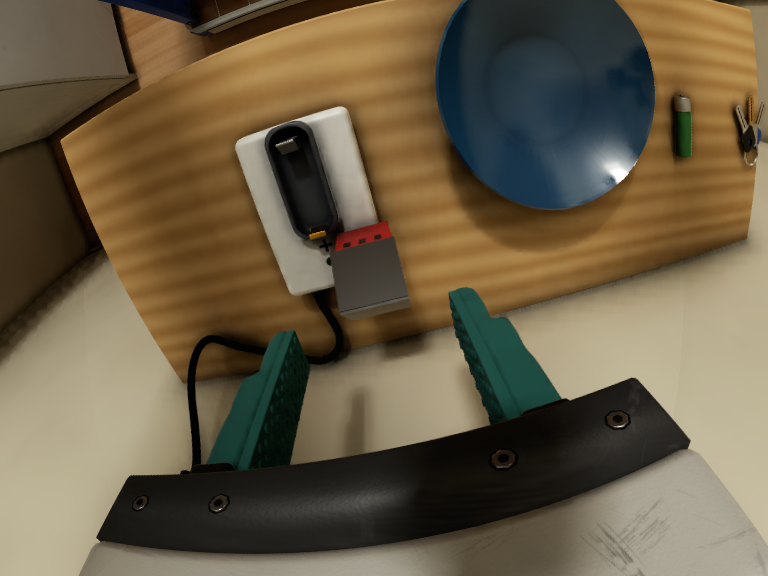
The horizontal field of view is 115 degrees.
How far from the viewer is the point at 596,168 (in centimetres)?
21.6

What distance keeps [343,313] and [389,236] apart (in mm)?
50

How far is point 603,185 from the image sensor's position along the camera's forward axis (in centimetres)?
21.4

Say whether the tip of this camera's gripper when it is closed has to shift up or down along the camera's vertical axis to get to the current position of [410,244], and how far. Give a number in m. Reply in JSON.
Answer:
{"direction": "up", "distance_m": 0.048}

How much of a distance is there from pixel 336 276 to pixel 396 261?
3.2cm

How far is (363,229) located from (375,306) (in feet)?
0.192

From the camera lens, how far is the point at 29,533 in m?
0.170

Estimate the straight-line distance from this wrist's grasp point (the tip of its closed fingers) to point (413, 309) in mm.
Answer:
140

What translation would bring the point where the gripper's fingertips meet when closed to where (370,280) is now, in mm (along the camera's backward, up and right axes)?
(-40, 21, -4)

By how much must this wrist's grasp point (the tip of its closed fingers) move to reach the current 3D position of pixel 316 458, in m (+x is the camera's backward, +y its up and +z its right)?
(-0.066, -0.088, -0.038)

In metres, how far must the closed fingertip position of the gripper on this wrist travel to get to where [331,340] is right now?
0.154

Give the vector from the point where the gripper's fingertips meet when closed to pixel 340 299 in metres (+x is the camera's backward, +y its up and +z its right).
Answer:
(-0.039, 0.012, -0.019)

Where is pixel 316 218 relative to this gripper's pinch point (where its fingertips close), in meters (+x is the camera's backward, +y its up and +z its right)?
(-0.073, 0.059, -0.037)

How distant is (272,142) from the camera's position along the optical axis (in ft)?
0.652

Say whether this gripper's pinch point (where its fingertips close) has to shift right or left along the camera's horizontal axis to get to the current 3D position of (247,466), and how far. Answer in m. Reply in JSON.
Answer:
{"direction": "left", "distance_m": 0.031}

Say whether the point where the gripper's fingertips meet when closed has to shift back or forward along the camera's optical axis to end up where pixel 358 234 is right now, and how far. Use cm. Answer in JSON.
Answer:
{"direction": "forward", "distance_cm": 6.9}

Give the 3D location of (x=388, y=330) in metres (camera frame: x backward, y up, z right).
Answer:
(-0.297, -0.033, 0.004)

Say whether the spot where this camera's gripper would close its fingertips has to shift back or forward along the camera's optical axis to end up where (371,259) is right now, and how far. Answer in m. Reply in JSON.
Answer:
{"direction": "forward", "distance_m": 0.044}

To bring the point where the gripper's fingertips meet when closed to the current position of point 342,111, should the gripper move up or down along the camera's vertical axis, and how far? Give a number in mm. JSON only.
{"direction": "up", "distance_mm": 116}

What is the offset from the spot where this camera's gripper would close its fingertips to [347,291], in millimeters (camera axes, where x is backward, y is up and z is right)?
(-40, 16, -15)
